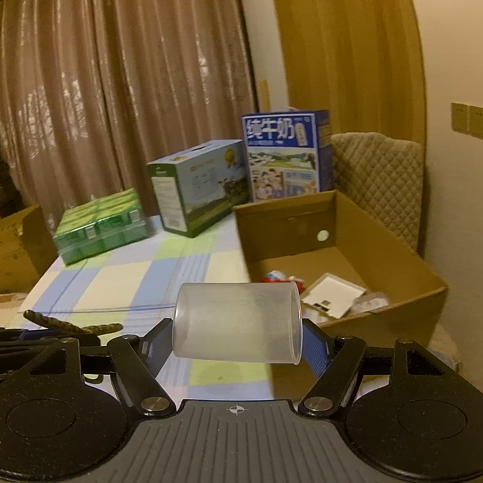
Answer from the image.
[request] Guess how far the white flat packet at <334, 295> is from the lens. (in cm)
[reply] 45.1 centimetres.
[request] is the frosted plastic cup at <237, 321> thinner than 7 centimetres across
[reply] Yes.
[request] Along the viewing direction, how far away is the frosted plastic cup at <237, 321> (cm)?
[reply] 13.3 centimetres.
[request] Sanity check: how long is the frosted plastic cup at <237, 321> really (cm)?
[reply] 6.4 centimetres.
